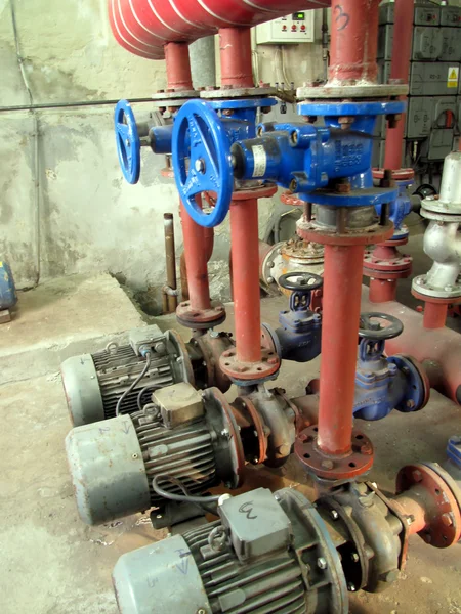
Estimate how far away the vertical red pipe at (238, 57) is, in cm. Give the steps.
Endpoints: (235, 27), (237, 88)
Physical span ~ 17.1 cm
Span in pixels = sqrt((237 - 235)**2 + (88 - 27)**2) = 61 px
Focal length ~ 500 px
Depth = focal length * physical span / span in pixels = 500 * 17.1 / 61 = 140.2 cm
